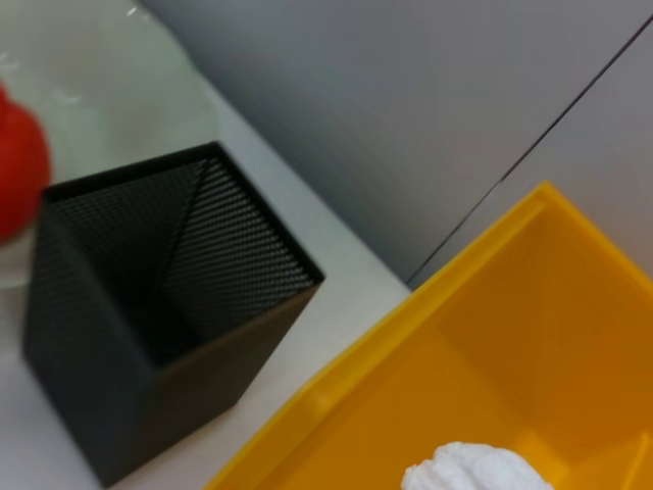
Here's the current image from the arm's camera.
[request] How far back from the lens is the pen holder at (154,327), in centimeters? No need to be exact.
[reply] Estimated at 30 cm.
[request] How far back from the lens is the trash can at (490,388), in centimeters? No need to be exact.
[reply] Estimated at 37 cm.
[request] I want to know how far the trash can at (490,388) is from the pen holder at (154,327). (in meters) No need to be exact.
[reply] Close to 0.20 m.
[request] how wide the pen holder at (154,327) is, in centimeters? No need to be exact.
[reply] Somewhere near 12 cm.
